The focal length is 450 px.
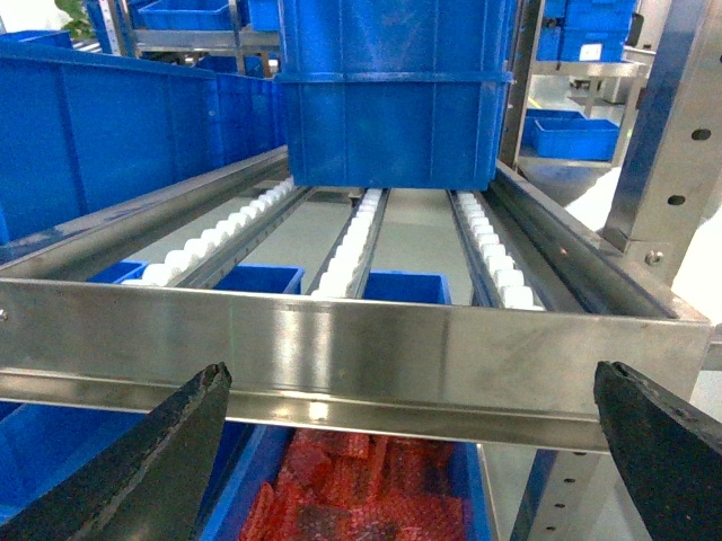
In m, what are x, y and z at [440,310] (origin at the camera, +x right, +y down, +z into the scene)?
(0.042, 0.017, 0.266)

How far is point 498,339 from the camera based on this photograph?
269 millimetres

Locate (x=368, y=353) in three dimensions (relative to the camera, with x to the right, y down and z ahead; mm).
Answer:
(0, 45, 285)

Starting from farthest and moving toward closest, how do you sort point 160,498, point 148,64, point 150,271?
1. point 148,64
2. point 150,271
3. point 160,498

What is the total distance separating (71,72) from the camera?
43.7cm

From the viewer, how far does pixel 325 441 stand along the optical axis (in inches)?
31.86

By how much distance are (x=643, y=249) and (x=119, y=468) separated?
398 millimetres

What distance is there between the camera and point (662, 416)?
3.21 inches

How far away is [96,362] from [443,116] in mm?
552

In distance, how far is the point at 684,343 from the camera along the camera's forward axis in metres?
0.256

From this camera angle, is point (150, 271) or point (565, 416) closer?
point (565, 416)

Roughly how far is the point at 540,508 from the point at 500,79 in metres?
0.571

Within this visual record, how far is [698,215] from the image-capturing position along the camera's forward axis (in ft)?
1.141

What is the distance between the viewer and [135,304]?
0.944 ft

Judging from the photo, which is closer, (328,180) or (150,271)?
(150,271)

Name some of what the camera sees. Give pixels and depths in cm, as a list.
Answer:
- rollers (362,230): 51.3 cm

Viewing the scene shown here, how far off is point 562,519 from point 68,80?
73.5 cm

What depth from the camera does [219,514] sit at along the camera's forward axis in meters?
0.573
